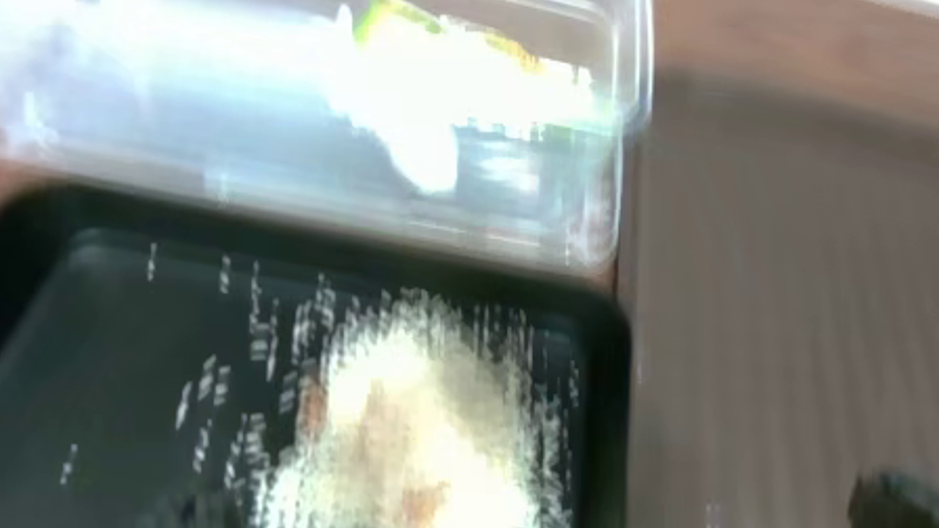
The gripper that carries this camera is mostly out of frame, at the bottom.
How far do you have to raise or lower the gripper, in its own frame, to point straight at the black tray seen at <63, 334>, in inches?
It's 3.2 inches down in the gripper's frame.
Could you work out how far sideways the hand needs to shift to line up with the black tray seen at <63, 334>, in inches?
About 8.1 inches to the left.
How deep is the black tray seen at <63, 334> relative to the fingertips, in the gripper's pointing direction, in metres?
Looks like 0.177 metres.
